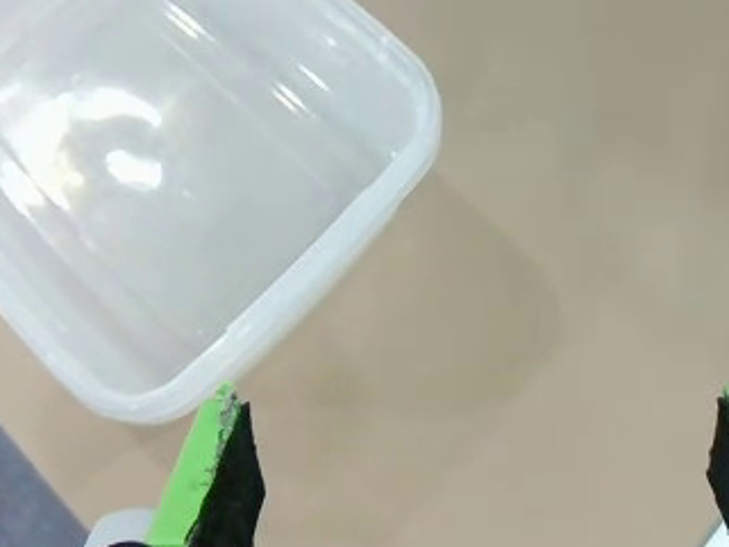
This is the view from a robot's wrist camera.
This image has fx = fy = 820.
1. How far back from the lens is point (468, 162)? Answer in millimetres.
It's roughly 471 millimeters from the lens.
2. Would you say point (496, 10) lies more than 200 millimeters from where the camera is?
yes
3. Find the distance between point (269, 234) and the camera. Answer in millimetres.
It's about 462 millimeters away.
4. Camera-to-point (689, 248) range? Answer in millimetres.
Around 451 millimeters.
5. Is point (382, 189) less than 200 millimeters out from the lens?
no
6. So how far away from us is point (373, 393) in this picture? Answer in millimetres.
Maybe 434 millimeters.
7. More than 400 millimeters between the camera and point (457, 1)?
yes
